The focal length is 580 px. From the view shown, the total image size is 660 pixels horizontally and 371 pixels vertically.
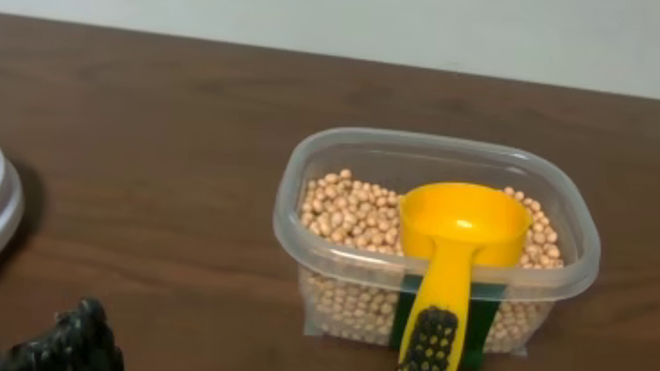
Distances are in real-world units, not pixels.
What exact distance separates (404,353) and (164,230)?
0.211 meters

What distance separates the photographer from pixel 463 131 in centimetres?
50.2

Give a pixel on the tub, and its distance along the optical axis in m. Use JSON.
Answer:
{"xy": [436, 146], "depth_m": 0.339}

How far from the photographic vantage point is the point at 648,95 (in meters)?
0.605

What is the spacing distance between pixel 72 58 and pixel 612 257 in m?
0.490

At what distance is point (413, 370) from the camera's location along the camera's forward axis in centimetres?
19.4

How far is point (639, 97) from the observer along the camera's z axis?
0.599 meters

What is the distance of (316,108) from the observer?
0.515 meters

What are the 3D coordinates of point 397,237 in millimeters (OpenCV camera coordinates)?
(35, 27, 299)

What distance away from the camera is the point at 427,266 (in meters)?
0.255

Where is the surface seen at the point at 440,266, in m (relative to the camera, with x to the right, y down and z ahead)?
(0.047, 0.034, 0.245)

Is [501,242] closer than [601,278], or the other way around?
[501,242]

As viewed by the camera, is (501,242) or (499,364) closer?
(501,242)

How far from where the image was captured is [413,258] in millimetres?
258

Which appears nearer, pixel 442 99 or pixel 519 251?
pixel 519 251

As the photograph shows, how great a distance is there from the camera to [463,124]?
1.679ft

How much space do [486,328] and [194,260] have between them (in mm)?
171

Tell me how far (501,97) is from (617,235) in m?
0.213
